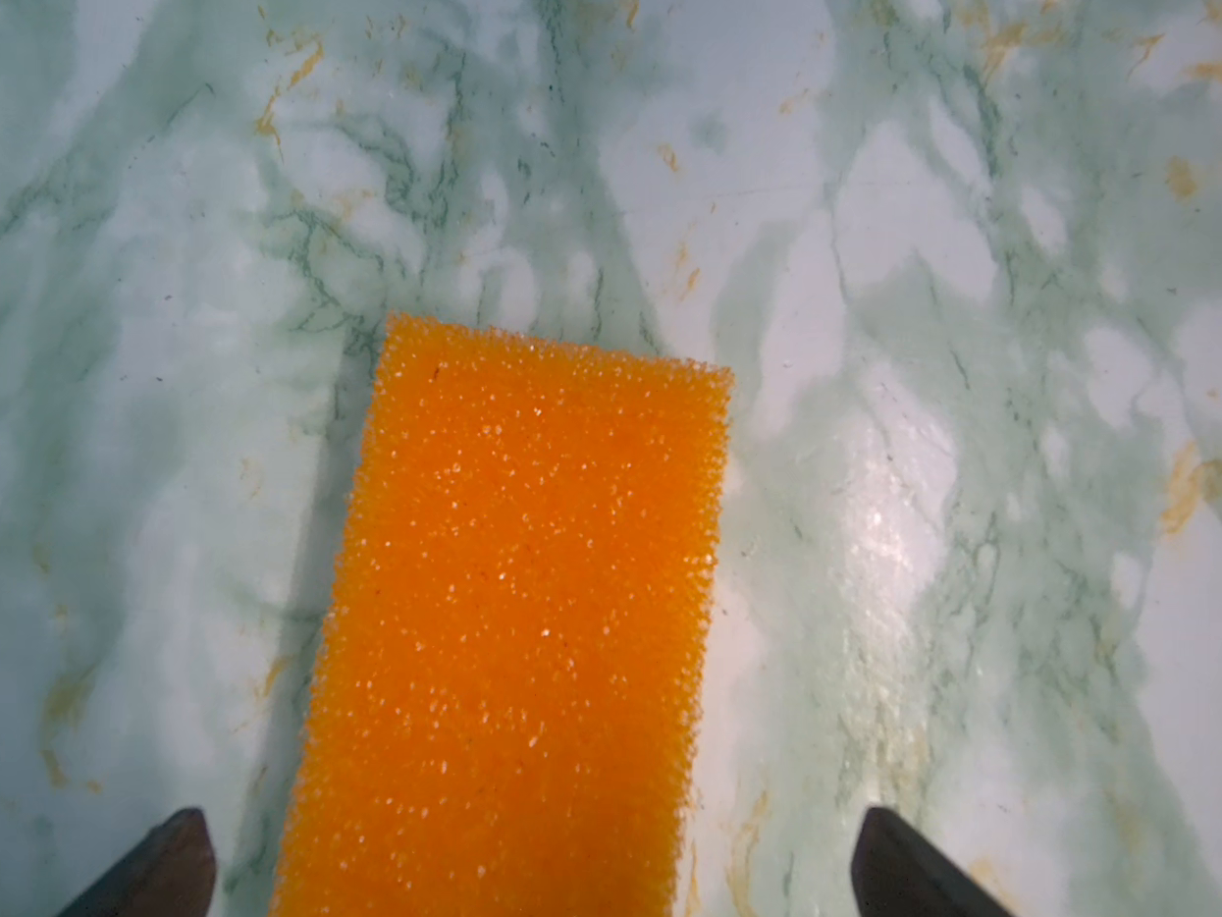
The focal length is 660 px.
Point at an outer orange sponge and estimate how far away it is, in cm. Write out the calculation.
Position in the image: (478, 856)
Edges: (319, 659), (694, 723)
Size in the image = √((694 − 319)² + (723 − 659)²) = 380 px
Actual size ≈ 6.8 cm
Distance = focal length × actual size / size in the image = 660 × 6.8 / 380 = 11.8 cm
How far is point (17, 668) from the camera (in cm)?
13.5
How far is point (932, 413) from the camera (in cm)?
14.7
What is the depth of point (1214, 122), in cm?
16.1
